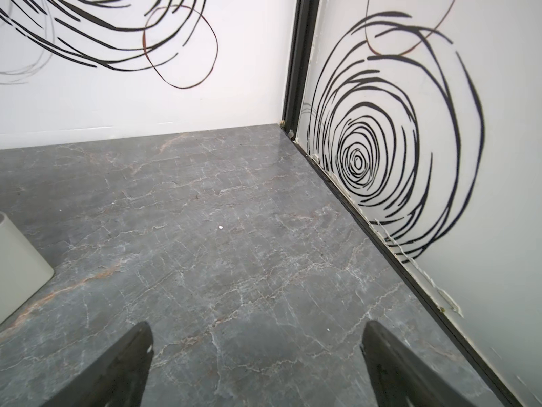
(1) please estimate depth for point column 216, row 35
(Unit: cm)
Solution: About 44.2 cm.
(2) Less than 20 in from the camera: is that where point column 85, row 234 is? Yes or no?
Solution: yes
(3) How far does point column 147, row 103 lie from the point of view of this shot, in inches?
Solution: That's 18.7 in.
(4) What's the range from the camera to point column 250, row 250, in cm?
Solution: The camera is 27.2 cm from point column 250, row 250.
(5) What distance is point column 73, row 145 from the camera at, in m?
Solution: 0.463 m, roughly.
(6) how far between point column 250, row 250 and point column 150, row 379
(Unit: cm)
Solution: Somewhere around 14.3 cm.
